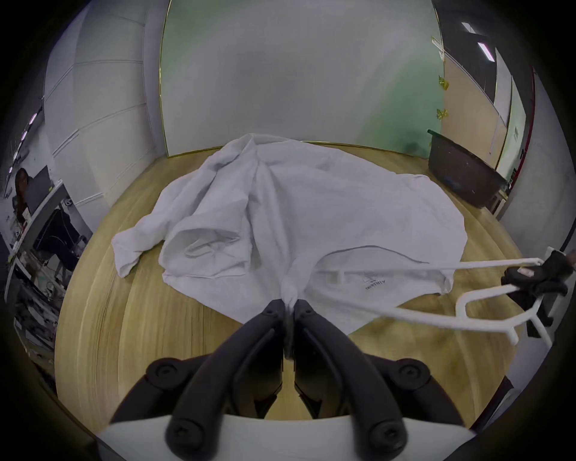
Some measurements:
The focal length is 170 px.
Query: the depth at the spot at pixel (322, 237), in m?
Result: 0.20 m
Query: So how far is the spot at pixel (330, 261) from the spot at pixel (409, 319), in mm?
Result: 105 mm
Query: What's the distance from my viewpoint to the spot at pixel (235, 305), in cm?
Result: 14 cm
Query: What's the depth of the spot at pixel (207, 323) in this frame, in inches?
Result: 5 in
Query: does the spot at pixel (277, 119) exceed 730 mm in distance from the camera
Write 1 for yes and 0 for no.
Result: 0
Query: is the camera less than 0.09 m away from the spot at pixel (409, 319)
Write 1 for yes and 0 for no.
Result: 0
